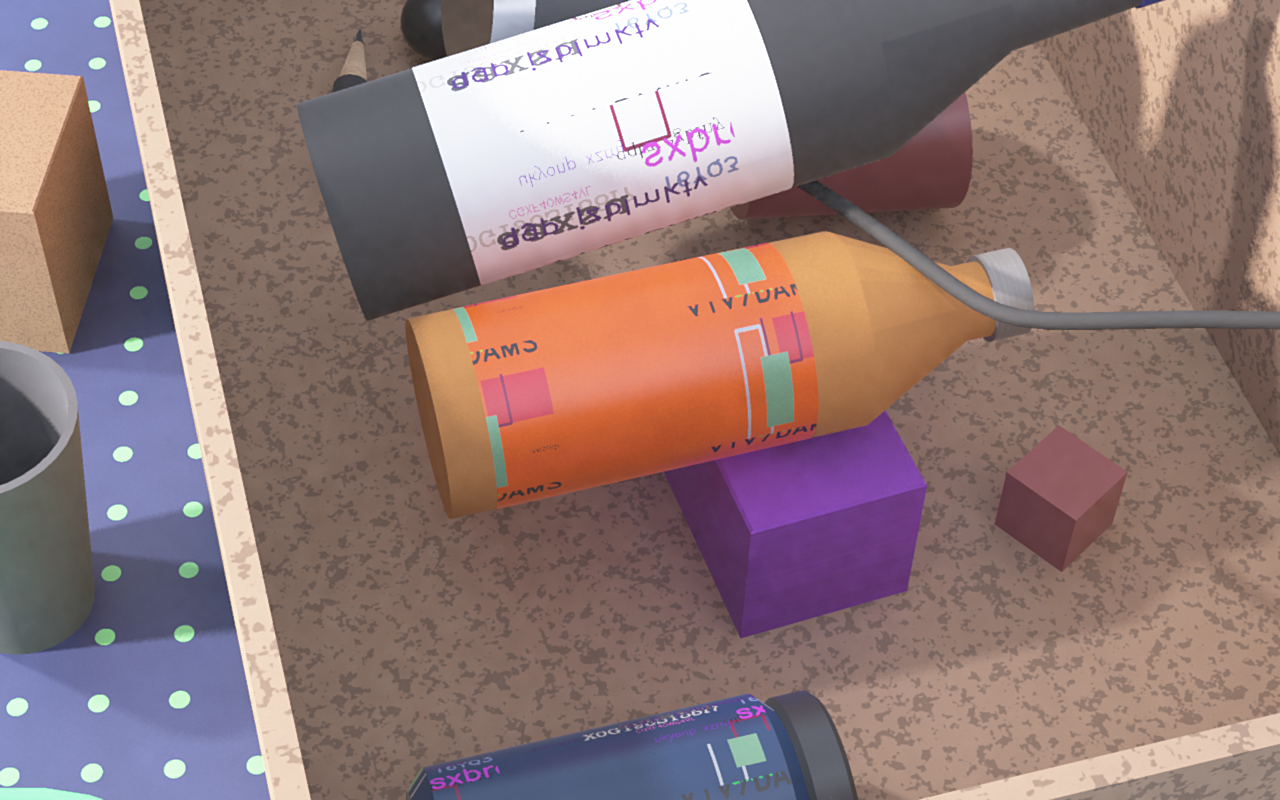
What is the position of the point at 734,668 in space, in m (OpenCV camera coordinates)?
(0.033, 0.094, 0.799)

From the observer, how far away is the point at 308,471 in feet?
2.79

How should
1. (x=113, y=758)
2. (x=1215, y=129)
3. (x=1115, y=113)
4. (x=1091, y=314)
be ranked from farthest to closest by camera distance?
(x=1115, y=113) → (x=1215, y=129) → (x=113, y=758) → (x=1091, y=314)

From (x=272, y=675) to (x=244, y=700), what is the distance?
0.26m

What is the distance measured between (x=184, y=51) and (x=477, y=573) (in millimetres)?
312

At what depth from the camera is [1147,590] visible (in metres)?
0.82

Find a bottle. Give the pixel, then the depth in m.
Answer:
[684, 363], 0.729 m

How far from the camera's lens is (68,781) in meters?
0.77

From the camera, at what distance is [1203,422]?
877 millimetres

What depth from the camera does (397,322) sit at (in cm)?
90.0

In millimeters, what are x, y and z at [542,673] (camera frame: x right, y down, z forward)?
(-34, 95, 796)

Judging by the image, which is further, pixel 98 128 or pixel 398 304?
pixel 98 128

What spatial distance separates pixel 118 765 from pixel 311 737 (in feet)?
0.21

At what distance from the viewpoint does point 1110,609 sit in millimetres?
819

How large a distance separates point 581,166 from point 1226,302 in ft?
0.95

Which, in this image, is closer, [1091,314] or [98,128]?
[1091,314]

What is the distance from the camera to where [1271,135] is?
82.5 cm

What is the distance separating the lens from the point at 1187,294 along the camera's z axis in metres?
0.92
